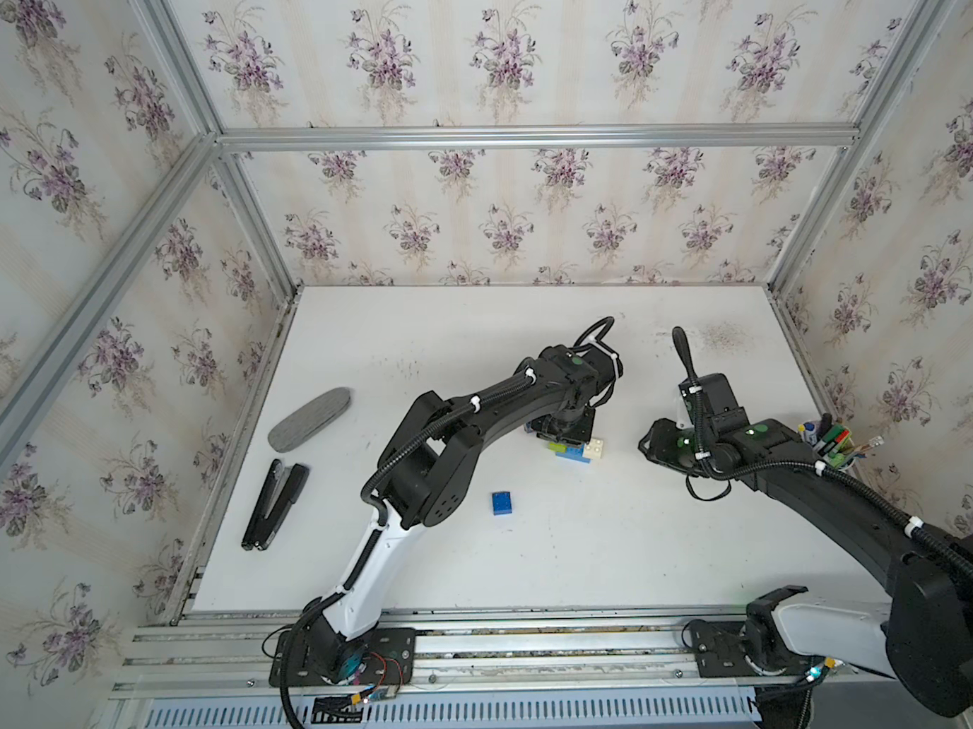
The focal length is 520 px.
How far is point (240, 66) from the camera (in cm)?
87.3
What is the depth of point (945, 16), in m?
0.80
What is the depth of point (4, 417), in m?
0.55
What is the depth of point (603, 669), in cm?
73.5
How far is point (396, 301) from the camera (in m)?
1.23
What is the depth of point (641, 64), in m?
0.90
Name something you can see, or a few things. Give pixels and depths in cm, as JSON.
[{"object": "dark blue square lego brick", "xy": [502, 499], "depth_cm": 87.8}, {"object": "grey fabric pencil case", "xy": [302, 423], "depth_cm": 94.6}, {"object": "black stapler", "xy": [285, 485], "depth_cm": 88.1}, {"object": "aluminium mounting rail", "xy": [455, 641], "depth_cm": 76.5}, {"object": "pink pen holder cup", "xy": [835, 446], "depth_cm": 84.8}, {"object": "white vented cable duct", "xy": [242, 718], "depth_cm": 69.7}]
